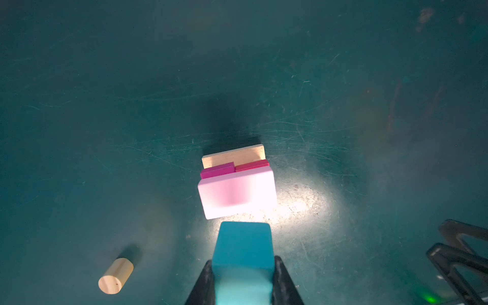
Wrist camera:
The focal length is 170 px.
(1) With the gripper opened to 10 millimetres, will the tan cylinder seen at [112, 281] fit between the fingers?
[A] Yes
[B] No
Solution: B
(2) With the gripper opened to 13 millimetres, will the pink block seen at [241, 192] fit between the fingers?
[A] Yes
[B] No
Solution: B
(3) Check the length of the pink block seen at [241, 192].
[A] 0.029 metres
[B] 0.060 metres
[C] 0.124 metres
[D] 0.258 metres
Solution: B
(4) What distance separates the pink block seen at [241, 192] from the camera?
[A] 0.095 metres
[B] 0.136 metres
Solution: B
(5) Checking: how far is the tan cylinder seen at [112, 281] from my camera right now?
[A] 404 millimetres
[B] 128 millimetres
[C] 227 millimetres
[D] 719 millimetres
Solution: C
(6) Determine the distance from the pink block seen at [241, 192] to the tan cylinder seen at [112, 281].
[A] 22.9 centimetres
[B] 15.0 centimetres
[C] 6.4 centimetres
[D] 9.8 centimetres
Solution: A
